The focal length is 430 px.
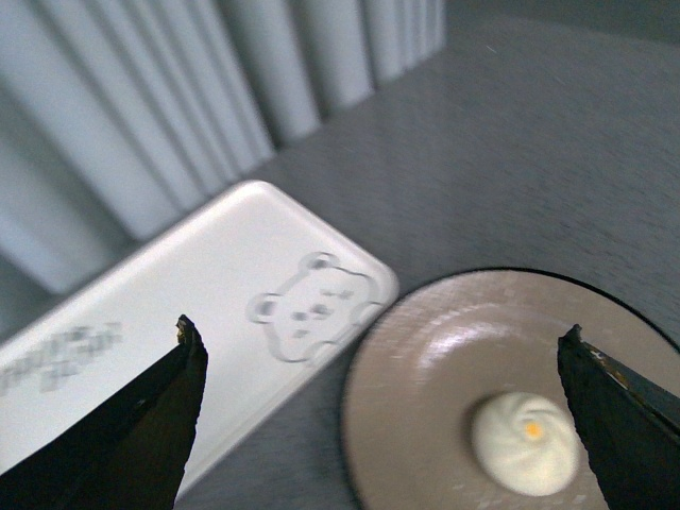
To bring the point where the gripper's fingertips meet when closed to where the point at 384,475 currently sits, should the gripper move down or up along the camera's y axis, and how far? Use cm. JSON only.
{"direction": "down", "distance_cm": 11.2}

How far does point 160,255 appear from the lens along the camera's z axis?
0.49 metres

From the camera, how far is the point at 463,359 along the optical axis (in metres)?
0.31

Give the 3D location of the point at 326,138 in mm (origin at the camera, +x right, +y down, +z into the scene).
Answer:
(-17, -165, 571)

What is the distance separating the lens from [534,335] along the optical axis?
30.5cm

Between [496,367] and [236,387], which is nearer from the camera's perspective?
[496,367]

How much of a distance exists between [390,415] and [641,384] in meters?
0.22

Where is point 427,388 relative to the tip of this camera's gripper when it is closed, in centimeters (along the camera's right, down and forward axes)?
(5.3, 6.8, 19.8)

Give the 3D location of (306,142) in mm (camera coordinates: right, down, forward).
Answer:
(-45, -160, 573)

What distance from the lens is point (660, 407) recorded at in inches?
2.92

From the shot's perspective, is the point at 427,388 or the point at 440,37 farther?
the point at 440,37

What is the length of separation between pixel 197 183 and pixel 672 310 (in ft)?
1.66

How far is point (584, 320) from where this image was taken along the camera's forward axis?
11.54 inches

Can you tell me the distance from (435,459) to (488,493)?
0.117ft

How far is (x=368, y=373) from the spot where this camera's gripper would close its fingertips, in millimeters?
201

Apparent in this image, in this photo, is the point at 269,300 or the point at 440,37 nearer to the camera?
the point at 269,300

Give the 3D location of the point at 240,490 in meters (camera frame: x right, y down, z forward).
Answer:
(-0.071, 0.164, 0.303)

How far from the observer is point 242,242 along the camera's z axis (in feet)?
1.58

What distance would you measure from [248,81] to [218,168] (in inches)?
4.48

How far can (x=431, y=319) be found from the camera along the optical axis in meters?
0.32

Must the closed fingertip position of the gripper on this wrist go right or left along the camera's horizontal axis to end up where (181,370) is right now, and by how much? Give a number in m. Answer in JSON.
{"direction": "left", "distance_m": 0.040}

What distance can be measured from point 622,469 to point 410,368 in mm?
227

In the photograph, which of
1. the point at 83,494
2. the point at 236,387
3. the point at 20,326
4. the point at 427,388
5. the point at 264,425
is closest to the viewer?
the point at 83,494

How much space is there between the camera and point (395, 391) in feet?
0.97

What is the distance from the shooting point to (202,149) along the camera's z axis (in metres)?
0.52

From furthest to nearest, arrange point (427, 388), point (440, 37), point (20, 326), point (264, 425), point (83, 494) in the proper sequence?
point (440, 37)
point (20, 326)
point (264, 425)
point (427, 388)
point (83, 494)

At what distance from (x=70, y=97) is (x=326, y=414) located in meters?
0.37
